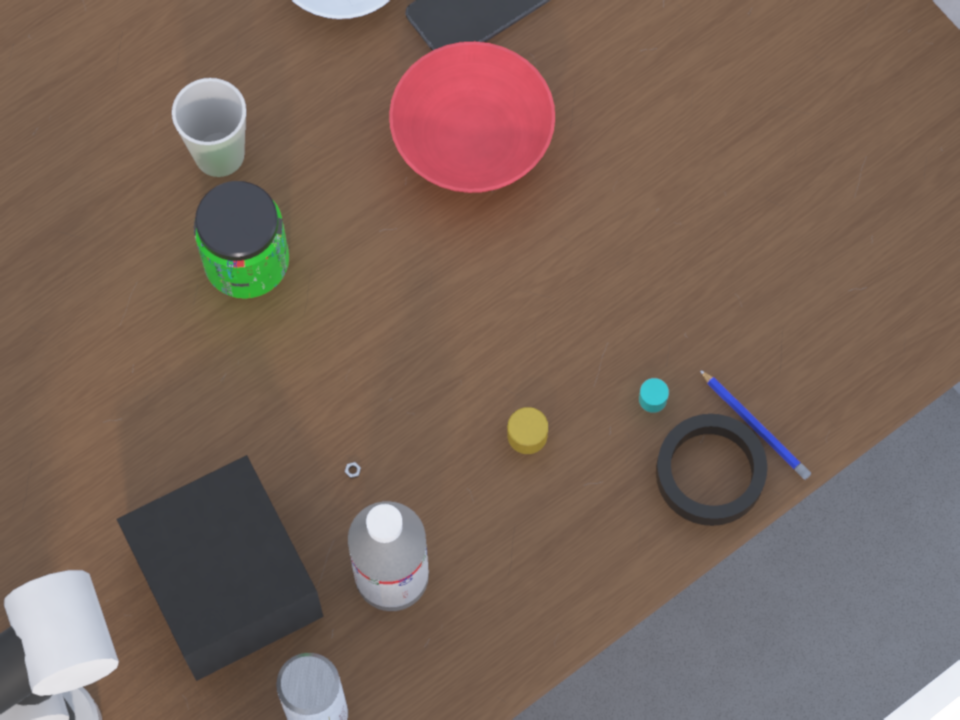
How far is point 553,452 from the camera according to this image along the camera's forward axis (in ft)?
7.24

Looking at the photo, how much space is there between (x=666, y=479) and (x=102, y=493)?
518 mm

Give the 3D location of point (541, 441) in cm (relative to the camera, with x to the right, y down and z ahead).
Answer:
(5.6, 7.5, 218.4)

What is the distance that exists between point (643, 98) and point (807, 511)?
0.74 m

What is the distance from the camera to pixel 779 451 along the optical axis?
86.57 inches

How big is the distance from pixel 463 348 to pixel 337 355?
119 millimetres

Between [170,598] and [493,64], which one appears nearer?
[170,598]

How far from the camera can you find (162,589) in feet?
6.77

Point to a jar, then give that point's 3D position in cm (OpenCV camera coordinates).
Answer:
(241,239), at (-21.7, -11.0, 216.7)

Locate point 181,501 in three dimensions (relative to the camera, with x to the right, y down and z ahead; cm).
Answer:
(-26.2, 12.4, 209.2)

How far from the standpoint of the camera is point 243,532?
6.831 feet

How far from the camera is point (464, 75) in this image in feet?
7.61

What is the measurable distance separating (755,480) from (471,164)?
416 millimetres

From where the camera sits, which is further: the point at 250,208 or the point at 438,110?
the point at 438,110

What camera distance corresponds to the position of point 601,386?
2228mm

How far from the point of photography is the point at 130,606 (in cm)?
215.7

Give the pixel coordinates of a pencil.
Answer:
(757, 426)

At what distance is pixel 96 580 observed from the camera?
2.17 m

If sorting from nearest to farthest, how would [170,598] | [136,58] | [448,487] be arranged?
[170,598] → [448,487] → [136,58]
